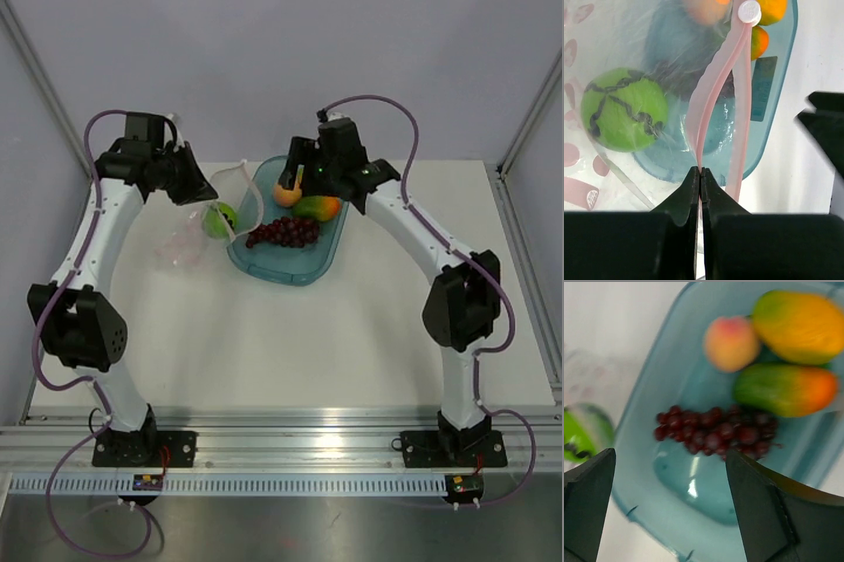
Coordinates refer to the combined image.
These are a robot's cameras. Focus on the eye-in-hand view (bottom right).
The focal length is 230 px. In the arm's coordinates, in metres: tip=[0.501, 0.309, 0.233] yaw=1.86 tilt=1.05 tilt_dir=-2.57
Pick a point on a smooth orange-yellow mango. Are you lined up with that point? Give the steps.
Smooth orange-yellow mango: pixel (801, 325)
Where the gripper would land if lowered vertically: (735, 451)
Offset right in the image ≈ 0.091 m
Offset up in the image ≈ 0.128 m
Image right, in the arm's axes = (cos(yaw), sin(yaw)) = (cos(1.86), sin(1.86)) = (-0.285, 0.958)
Image up, in the arm's axes = (-sin(yaw), cos(yaw)) = (-0.958, -0.285)
Move = offset right × image right + offset up × image up = 0.091 × (-0.285, 0.958) + 0.128 × (-0.958, -0.285) = (-0.149, 0.051) m
Target = tip + move = (0.501, 0.309) + (-0.149, 0.051) = (0.352, 0.360) m
Length of the move = √((-0.149)² + 0.051²) = 0.157 m
Lined up (within 0.02 m)? 0.157 ≥ 0.02, so no
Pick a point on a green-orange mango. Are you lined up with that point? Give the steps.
Green-orange mango: pixel (784, 389)
Where the gripper would land if lowered vertically: (735, 451)
Offset right in the image ≈ 0.071 m
Offset up in the image ≈ 0.073 m
Image right, in the arm's axes = (cos(yaw), sin(yaw)) = (cos(1.86), sin(1.86)) = (-0.285, 0.958)
Image up, in the arm's axes = (-sin(yaw), cos(yaw)) = (-0.958, -0.285)
Move = offset right × image right + offset up × image up = 0.071 × (-0.285, 0.958) + 0.073 × (-0.958, -0.285) = (-0.090, 0.047) m
Target = tip + move = (0.501, 0.309) + (-0.090, 0.047) = (0.411, 0.356) m
Length of the move = √((-0.090)² + 0.047²) = 0.102 m
Lined up (within 0.02 m)? 0.102 ≥ 0.02, so no
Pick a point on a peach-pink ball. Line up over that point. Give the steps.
Peach-pink ball: pixel (731, 342)
Where the gripper would land if lowered vertically: (735, 451)
Offset right in the image ≈ 0.015 m
Offset up in the image ≈ 0.136 m
Image right, in the arm's axes = (cos(yaw), sin(yaw)) = (cos(1.86), sin(1.86)) = (-0.285, 0.958)
Image up, in the arm's axes = (-sin(yaw), cos(yaw)) = (-0.958, -0.285)
Move = offset right × image right + offset up × image up = 0.015 × (-0.285, 0.958) + 0.136 × (-0.958, -0.285) = (-0.135, -0.024) m
Target = tip + move = (0.501, 0.309) + (-0.135, -0.024) = (0.366, 0.285) m
Length of the move = √((-0.135)² + (-0.024)²) = 0.137 m
Lined up already (within 0.02 m)? 0.137 ≥ 0.02, so no
